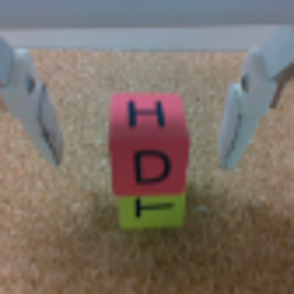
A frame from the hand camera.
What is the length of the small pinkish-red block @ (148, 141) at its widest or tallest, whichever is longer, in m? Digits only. 0.046
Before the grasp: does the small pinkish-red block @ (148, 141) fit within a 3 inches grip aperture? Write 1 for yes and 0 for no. 1
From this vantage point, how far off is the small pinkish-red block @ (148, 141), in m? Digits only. 0.154
